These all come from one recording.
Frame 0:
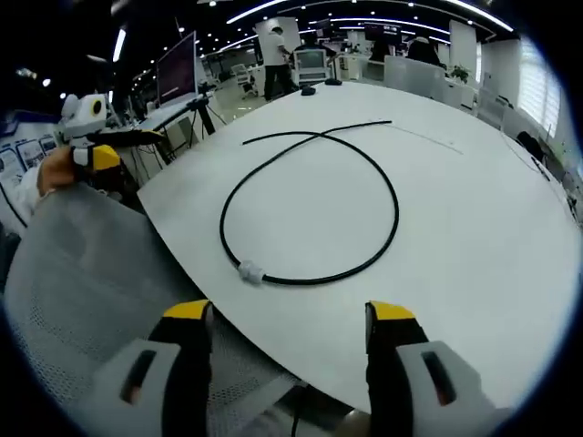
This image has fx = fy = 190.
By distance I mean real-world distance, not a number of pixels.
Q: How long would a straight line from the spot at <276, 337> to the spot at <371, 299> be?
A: The vector from the spot at <276, 337> to the spot at <371, 299> has a length of 10.8 cm.
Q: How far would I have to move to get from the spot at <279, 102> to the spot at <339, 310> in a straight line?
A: Measured point to point, the spot at <279, 102> and the spot at <339, 310> are 77.9 cm apart.
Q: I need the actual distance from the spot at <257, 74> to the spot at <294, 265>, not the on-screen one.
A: Measured point to point, the spot at <257, 74> and the spot at <294, 265> are 443.8 cm apart.
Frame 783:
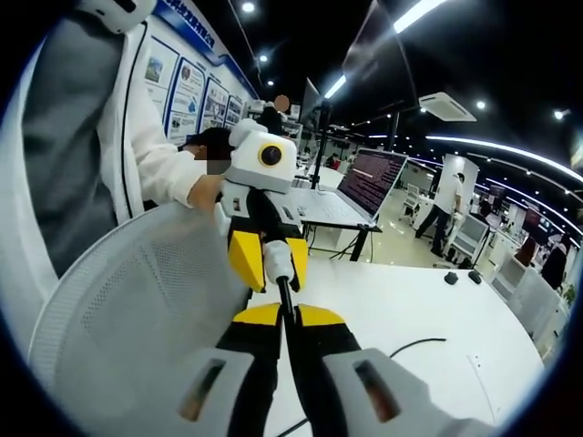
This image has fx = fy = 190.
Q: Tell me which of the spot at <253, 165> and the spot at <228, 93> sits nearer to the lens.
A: Between the spot at <228, 93> and the spot at <253, 165>, the nearer to the camera turns out to be the spot at <253, 165>.
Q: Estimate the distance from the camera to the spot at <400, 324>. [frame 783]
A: Along the camera's viewing axis, the spot at <400, 324> is 37.2 cm out.
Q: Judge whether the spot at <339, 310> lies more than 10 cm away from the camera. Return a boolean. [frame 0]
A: true
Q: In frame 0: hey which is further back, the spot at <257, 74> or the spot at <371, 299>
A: In terms of distance to the camera, between the spot at <257, 74> and the spot at <371, 299> the larger belongs to the spot at <257, 74>.
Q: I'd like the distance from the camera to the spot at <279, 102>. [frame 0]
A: The camera is separated from the spot at <279, 102> by 68.9 cm.
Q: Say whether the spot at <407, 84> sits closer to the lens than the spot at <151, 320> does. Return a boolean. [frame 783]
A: false
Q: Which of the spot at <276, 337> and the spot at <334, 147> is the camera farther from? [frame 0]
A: Of the spot at <276, 337> and the spot at <334, 147>, the one farther from the camera is the spot at <334, 147>.
